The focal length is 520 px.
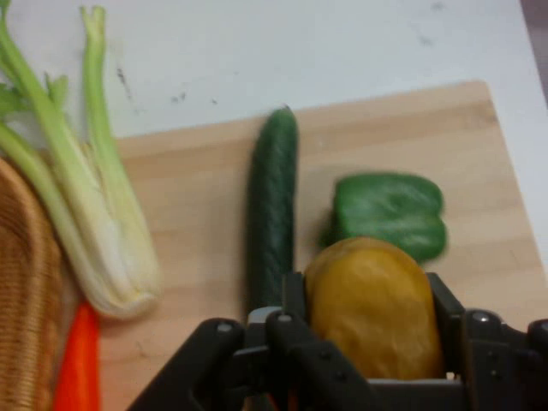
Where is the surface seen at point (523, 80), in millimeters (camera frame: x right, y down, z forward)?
(210, -105, 440)

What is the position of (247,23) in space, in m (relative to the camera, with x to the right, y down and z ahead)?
(-0.026, -0.174, 0.499)

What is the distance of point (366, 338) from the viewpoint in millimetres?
146

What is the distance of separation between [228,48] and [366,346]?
0.40 metres

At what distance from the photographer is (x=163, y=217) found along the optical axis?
0.42 metres

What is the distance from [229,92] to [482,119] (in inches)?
8.66

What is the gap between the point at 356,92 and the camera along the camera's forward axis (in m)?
0.46

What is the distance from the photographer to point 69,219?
40.2cm

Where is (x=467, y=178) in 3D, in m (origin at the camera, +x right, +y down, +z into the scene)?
(0.150, -0.021, 0.406)

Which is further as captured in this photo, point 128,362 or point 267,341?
point 128,362

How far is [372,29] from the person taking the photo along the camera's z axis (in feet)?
1.57

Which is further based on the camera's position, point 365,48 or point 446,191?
point 365,48

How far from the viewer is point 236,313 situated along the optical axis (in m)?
0.39

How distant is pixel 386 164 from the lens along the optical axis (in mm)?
417

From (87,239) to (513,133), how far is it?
0.35m

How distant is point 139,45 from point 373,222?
305mm

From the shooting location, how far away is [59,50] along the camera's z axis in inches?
20.03

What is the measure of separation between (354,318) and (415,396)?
4.3cm

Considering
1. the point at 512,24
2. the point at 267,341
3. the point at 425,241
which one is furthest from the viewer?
the point at 512,24

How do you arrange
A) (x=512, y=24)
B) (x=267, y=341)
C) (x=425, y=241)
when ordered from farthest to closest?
1. (x=512, y=24)
2. (x=425, y=241)
3. (x=267, y=341)

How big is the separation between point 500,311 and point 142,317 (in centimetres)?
26.3

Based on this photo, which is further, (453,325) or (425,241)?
(425,241)

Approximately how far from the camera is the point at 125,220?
1.346 ft
